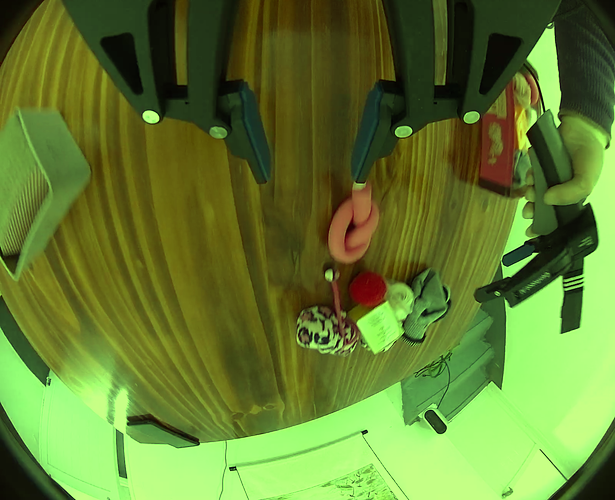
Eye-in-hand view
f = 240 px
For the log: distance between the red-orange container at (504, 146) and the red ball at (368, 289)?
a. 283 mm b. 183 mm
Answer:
a.
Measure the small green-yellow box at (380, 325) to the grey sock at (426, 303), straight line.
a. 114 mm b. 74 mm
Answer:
b.
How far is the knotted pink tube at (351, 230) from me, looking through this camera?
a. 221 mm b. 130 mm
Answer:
a.
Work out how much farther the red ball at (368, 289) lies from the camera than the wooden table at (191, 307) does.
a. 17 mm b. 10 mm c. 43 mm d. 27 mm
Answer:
c.
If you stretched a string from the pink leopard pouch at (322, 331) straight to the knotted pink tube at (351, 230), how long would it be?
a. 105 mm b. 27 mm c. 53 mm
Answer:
a.
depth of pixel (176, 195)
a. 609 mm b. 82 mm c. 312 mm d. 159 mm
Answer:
d.
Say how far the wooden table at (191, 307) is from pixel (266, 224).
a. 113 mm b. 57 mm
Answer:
a.
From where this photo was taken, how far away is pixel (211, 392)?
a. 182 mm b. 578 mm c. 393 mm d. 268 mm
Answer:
d.
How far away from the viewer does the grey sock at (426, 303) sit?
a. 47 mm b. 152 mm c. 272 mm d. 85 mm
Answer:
c.
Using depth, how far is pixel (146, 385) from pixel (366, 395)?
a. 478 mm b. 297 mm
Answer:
a.
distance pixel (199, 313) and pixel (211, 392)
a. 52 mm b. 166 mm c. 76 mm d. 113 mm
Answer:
b.
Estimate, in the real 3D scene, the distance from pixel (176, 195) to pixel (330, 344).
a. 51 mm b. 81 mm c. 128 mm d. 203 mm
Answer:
d.
